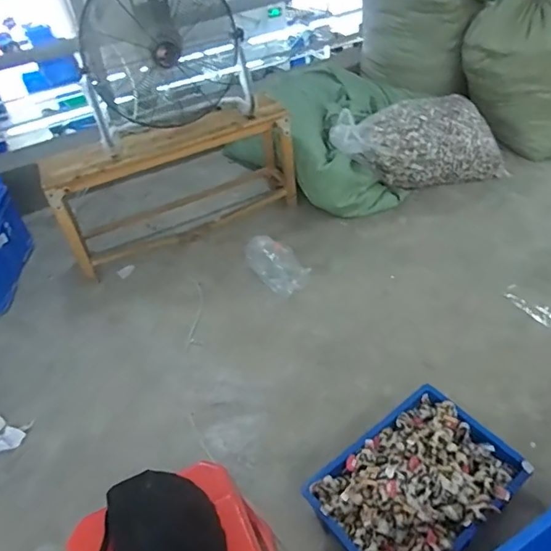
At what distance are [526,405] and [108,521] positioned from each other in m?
1.135

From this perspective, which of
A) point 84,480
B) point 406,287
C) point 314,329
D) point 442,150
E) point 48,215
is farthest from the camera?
point 48,215

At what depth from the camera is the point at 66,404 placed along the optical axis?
1512 millimetres

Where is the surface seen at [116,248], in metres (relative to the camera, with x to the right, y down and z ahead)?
(-0.695, -0.117, 2.110)

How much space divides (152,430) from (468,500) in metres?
0.870

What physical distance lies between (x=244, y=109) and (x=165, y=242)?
0.671m

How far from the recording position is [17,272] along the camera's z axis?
85.12 inches

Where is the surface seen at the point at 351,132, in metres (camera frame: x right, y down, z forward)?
(0.307, -0.580, 1.936)

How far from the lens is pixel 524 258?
182.9 cm

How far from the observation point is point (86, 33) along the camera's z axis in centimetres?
198.3

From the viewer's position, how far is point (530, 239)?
1.898 m

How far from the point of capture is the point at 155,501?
72.2 cm

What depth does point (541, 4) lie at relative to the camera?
2072 millimetres

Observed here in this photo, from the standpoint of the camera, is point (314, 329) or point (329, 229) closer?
point (314, 329)

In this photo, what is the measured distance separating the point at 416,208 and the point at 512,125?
692 millimetres

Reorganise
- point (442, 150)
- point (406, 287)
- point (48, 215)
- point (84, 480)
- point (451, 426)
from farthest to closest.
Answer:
1. point (48, 215)
2. point (442, 150)
3. point (406, 287)
4. point (84, 480)
5. point (451, 426)

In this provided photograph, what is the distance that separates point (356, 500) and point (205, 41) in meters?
1.649

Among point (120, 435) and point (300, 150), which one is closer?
point (120, 435)

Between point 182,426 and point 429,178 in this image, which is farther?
point 429,178

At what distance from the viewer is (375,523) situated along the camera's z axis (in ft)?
3.578

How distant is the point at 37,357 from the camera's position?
166.2 centimetres

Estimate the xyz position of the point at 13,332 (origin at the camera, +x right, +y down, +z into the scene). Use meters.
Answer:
(-0.952, 0.205, 1.756)

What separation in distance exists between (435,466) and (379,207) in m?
1.225
